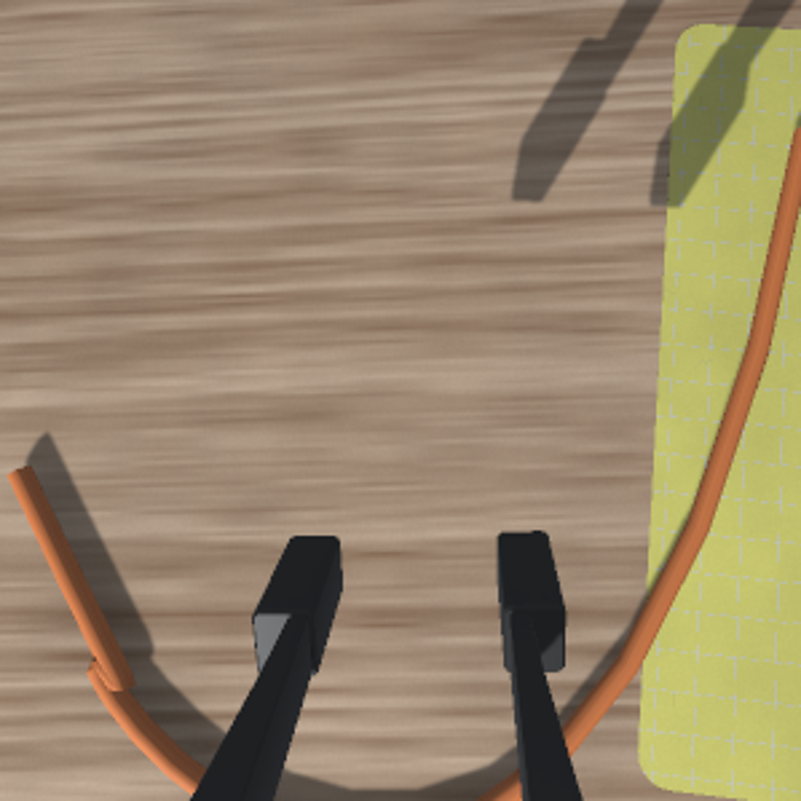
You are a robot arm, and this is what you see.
remaining stroke from the fingertips to pixel x=357, y=788: 1 inch
pixel x=357, y=788 alignment move from the gripper's centerline: 1 inch to the left; 3 inches down
